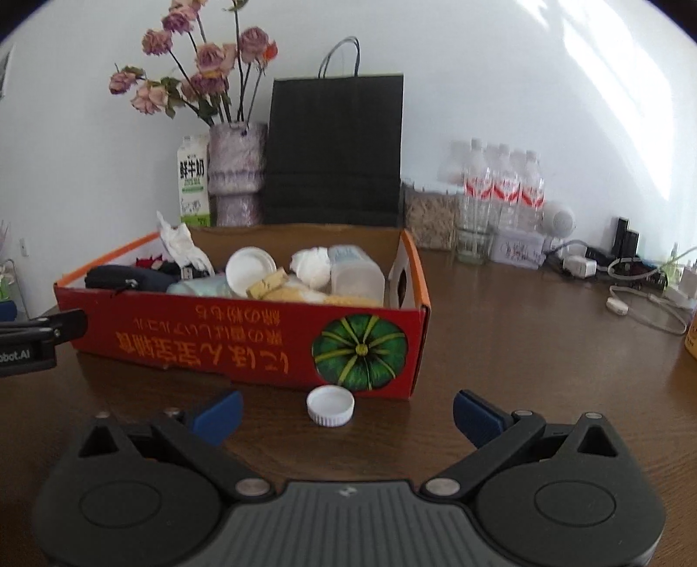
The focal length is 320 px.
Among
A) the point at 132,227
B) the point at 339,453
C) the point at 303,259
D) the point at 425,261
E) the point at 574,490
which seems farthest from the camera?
the point at 132,227

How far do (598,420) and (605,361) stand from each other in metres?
0.27

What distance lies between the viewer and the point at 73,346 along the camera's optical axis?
0.24 metres

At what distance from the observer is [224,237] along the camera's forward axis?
40.8 cm

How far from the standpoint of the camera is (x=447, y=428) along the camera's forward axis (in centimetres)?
19.4

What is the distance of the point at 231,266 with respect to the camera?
24.5 cm

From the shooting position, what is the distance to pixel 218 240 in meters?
0.41

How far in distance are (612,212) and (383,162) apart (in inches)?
22.79

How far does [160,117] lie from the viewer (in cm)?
62.2

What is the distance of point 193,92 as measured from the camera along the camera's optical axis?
1.642 ft

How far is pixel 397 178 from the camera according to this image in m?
0.53

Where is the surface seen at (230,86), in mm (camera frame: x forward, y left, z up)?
(515, 245, 474)

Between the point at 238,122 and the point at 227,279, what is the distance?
447 mm

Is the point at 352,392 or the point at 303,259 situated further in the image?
the point at 303,259

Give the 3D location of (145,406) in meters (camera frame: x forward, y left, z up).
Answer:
(0.193, 0.146, -0.065)

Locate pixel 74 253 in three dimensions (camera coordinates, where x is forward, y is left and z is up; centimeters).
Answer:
(84.8, 99.7, 22.3)

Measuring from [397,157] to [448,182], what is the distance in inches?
6.62

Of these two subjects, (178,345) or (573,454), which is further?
(178,345)

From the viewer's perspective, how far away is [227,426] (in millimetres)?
108

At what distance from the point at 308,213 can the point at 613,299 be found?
0.56 m

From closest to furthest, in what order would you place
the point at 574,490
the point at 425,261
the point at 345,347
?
the point at 574,490 < the point at 345,347 < the point at 425,261

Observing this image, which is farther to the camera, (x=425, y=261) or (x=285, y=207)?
(x=285, y=207)

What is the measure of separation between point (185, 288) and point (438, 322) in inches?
9.48
